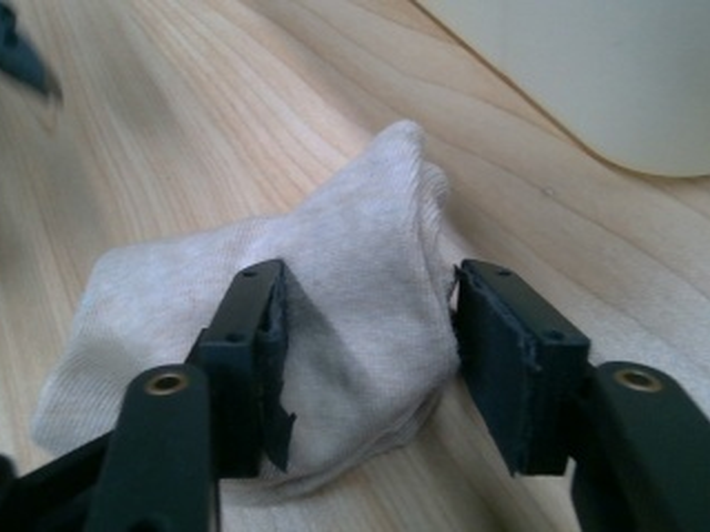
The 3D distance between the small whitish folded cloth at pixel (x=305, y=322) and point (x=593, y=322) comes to 64 millimeters.
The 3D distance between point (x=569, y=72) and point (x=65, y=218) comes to 153 millimeters.
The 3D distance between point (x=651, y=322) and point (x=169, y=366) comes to 98 millimeters.
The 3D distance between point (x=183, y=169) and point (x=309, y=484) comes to 106 millimeters.
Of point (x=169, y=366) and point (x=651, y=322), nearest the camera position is point (x=169, y=366).
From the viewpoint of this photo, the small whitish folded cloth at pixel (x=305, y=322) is 93 millimeters away.
